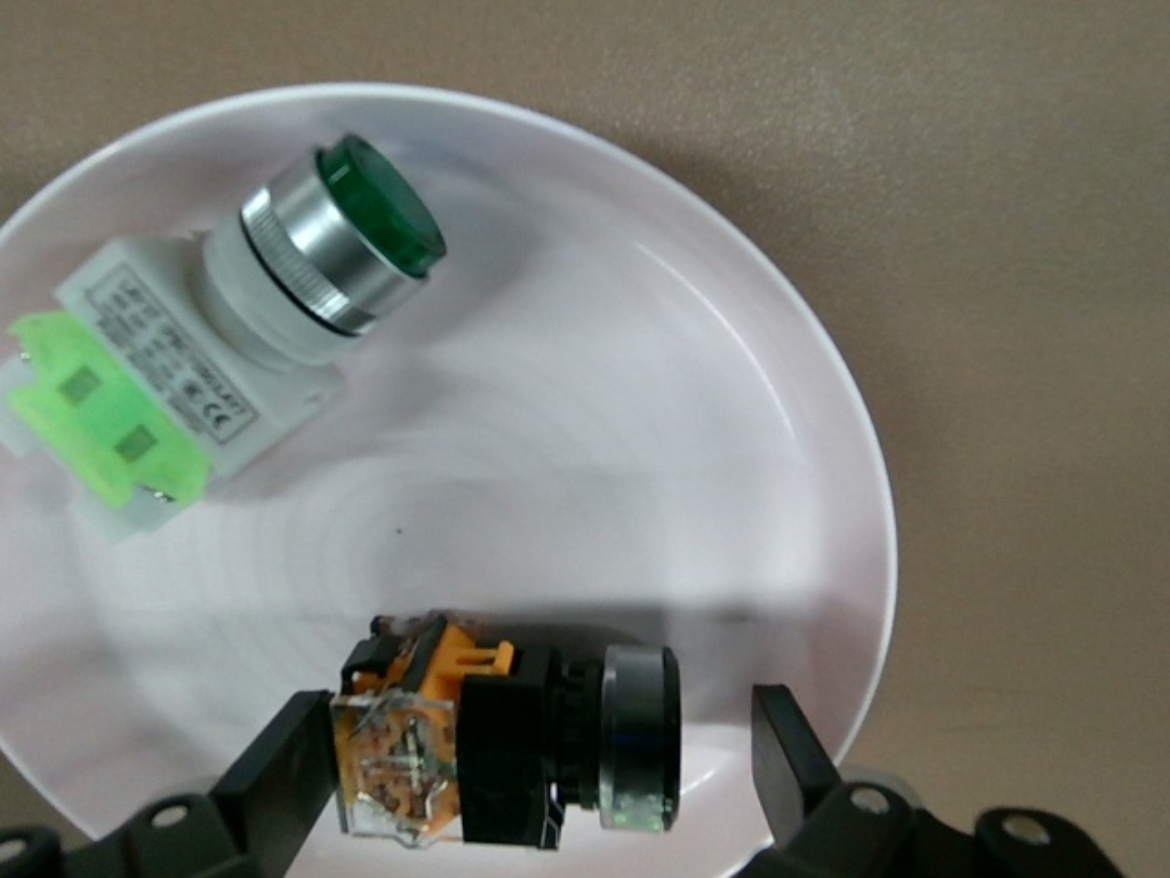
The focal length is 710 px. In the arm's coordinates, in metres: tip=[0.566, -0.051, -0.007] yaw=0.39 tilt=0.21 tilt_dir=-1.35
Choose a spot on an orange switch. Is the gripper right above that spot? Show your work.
Orange switch: at (514, 741)
Going straight down, the gripper lands at: (542, 699)
Gap right in the image ~ -0.002 m
Gap up in the image ~ 0.013 m (as if seen from straight overhead; perspective puts the point's pixel below the landing spot)
Image right, in the arm's axes = (cos(yaw), sin(yaw)) = (cos(0.39), sin(0.39)) = (0.925, 0.380)
Image up, in the arm's axes = (-sin(yaw), cos(yaw)) = (-0.380, 0.925)
Move = gap right * image right + gap up * image up = -0.002 * (0.925, 0.380) + 0.013 * (-0.380, 0.925) = (-0.007, 0.011) m
Target = tip + move = (0.566, -0.051) + (-0.007, 0.011) = (0.559, -0.040) m
Distance to move = sqrt((-0.007)**2 + 0.011**2) = 0.013 m
Lined up (within 0.02 m)? 0.013 < 0.02, so yes
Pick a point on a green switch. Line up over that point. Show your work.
Green switch: at (240, 348)
Going straight down, the gripper lands at: (542, 699)
Gap right in the image ~ -0.042 m
Gap up in the image ~ 0.088 m
Image right, in the arm's axes = (cos(yaw), sin(yaw)) = (cos(0.39), sin(0.39)) = (0.925, 0.380)
Image up, in the arm's axes = (-sin(yaw), cos(yaw)) = (-0.380, 0.925)
Move = gap right * image right + gap up * image up = -0.042 * (0.925, 0.380) + 0.088 * (-0.380, 0.925) = (-0.072, 0.065) m
Target = tip + move = (0.566, -0.051) + (-0.072, 0.065) = (0.494, 0.014) m
Distance to move = sqrt((-0.072)**2 + 0.065**2) = 0.097 m
Lined up to begin with (within 0.02 m)? 0.097 >= 0.02, so no
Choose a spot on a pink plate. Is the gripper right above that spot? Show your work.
Pink plate: at (807, 478)
Going straight down, the gripper lands at: (542, 699)
Gap right in the image ~ 0.055 m
Gap up in the image ~ 0.057 m
Image right, in the arm's axes = (cos(yaw), sin(yaw)) = (cos(0.39), sin(0.39)) = (0.925, 0.380)
Image up, in the arm's axes = (-sin(yaw), cos(yaw)) = (-0.380, 0.925)
Move = gap right * image right + gap up * image up = 0.055 * (0.925, 0.380) + 0.057 * (-0.380, 0.925) = (0.029, 0.074) m
Target = tip + move = (0.566, -0.051) + (0.029, 0.074) = (0.595, 0.023) m
Distance to move = sqrt(0.029**2 + 0.074**2) = 0.079 m
Lined up (within 0.02 m)? 0.079 >= 0.02, so no
